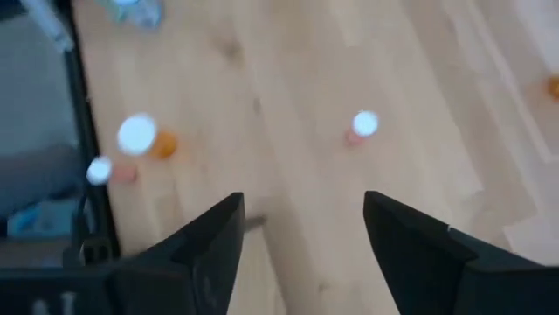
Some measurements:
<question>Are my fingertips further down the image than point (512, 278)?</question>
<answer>No.</answer>
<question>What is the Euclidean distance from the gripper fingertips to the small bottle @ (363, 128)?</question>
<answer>Roughly 0.224 m.</answer>
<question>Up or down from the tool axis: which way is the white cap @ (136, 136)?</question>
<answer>It's down.</answer>
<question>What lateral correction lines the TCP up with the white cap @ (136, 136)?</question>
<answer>0.179 m left, more or less.</answer>
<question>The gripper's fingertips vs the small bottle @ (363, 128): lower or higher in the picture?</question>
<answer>The gripper's fingertips are lower in the picture.</answer>
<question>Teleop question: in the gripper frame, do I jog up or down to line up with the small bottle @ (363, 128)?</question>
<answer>Move down.</answer>
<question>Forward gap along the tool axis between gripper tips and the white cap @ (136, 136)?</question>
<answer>Roughly 0.223 m.</answer>
